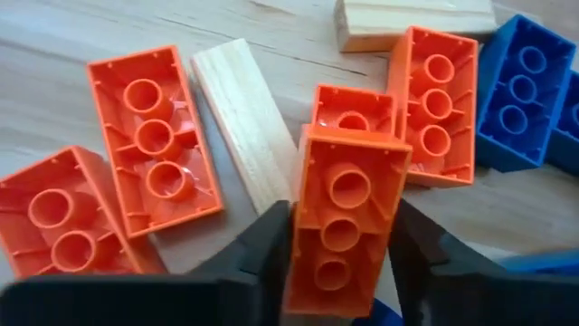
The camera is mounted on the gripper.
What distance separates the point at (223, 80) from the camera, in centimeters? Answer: The point at (223, 80) sits about 11.4 centimeters away.
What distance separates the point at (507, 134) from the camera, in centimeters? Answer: The point at (507, 134) sits about 11.6 centimeters away.
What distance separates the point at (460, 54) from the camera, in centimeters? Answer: The point at (460, 54) sits about 11.8 centimeters away.
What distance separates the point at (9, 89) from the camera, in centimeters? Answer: The point at (9, 89) sits about 11.9 centimeters away.
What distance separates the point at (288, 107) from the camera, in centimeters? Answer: The point at (288, 107) sits about 12.8 centimeters away.
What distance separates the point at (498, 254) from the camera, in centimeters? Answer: The point at (498, 254) sits about 12.6 centimeters away.
